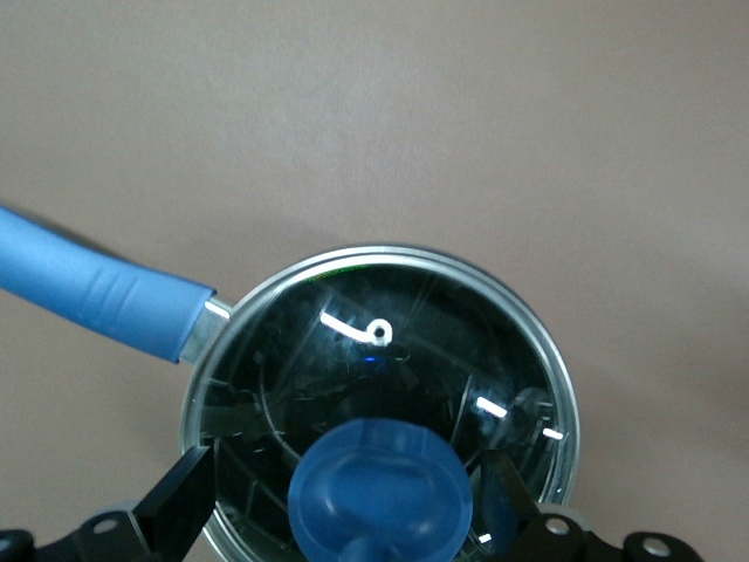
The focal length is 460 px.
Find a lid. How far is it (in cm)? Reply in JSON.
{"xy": [396, 333], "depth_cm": 18.9}
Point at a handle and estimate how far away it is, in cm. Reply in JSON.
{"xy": [146, 309], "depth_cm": 19.1}
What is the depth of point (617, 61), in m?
0.259
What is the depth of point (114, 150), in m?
0.265
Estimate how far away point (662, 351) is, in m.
0.279
